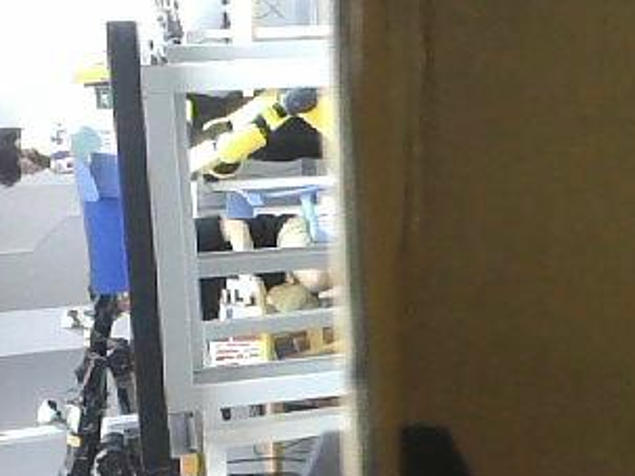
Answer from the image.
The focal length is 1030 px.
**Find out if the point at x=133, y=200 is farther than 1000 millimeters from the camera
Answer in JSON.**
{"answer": true}

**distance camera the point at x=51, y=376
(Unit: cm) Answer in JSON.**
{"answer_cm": 543.2}

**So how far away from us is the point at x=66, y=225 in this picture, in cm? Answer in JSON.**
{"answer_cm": 560.4}

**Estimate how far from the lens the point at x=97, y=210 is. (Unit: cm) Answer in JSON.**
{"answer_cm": 228.4}

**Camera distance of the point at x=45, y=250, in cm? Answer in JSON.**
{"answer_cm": 561.9}

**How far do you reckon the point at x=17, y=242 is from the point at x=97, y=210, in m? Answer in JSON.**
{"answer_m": 3.458}

